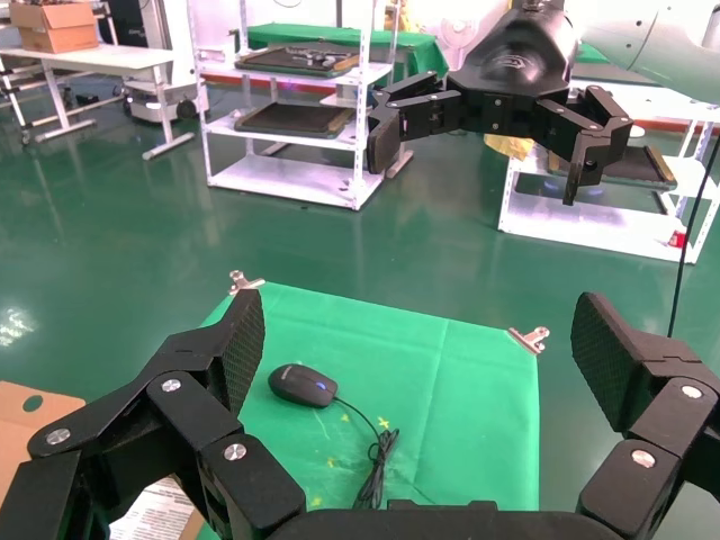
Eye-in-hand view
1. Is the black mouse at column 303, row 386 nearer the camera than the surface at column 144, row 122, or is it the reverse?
The black mouse at column 303, row 386
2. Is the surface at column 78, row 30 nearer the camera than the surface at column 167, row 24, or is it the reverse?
The surface at column 78, row 30
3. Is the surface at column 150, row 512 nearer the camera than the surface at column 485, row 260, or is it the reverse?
The surface at column 150, row 512
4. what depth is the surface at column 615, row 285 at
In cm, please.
209 centimetres
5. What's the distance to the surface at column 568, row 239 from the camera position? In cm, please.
236 centimetres
